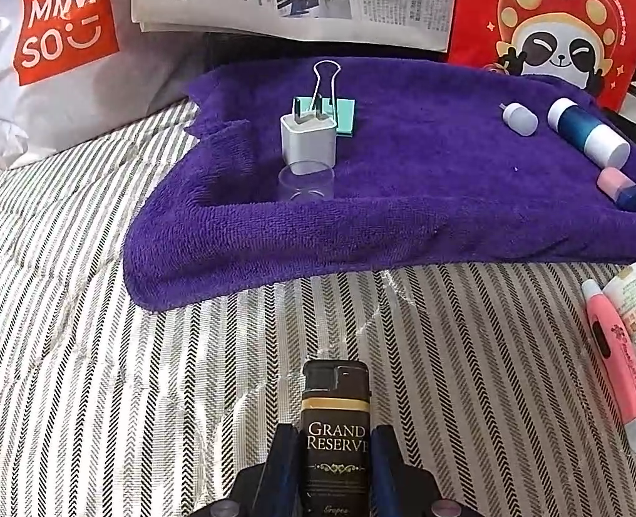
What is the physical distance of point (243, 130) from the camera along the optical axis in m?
0.18

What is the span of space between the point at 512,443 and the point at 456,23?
33.9cm

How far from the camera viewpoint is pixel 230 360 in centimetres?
13.9

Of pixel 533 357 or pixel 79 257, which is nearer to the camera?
pixel 533 357

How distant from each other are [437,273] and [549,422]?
0.268 ft

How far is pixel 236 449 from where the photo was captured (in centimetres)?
11.5

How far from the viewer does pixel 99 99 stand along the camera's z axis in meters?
0.26

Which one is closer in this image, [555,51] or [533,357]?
[533,357]

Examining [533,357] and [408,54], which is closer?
[533,357]

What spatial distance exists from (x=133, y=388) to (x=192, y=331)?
0.03 metres

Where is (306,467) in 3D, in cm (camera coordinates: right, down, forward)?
(-0.4, 6.2, 10.3)

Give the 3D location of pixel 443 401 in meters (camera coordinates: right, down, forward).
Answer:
(0.046, 0.051, 0.127)

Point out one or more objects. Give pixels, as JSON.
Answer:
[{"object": "Miniso bag", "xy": [58, 36]}]

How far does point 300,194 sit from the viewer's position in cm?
20.3

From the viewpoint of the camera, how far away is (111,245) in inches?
7.43

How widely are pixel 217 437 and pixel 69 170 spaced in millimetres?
254

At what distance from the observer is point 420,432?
119mm

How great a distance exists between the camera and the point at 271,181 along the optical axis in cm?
21.0
